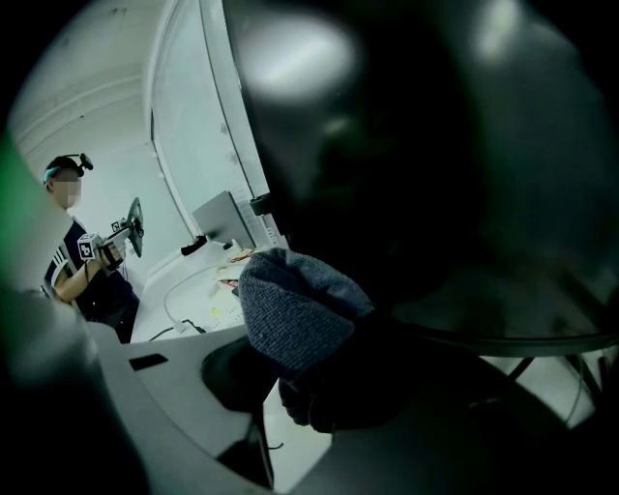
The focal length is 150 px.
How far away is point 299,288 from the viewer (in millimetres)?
82

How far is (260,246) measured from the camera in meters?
0.551

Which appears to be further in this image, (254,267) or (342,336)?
(254,267)

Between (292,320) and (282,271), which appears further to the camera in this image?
(282,271)

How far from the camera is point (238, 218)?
477mm

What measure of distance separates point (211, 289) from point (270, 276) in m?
0.465

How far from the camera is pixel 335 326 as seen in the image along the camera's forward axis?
6.3 centimetres

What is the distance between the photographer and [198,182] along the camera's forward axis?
2.018 ft

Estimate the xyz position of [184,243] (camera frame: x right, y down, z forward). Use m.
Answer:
(-1.821, -0.041, 1.671)

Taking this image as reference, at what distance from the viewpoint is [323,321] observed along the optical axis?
0.205 feet

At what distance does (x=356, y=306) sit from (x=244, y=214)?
0.522m

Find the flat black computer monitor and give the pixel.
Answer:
(416, 145)

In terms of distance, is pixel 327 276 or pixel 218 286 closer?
pixel 327 276

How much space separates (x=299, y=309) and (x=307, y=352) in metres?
0.019

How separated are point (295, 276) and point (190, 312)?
18.72 inches

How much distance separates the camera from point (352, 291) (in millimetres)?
85

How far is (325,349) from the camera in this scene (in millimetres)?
56

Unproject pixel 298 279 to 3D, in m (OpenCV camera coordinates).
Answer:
(-0.009, 0.021, 0.088)
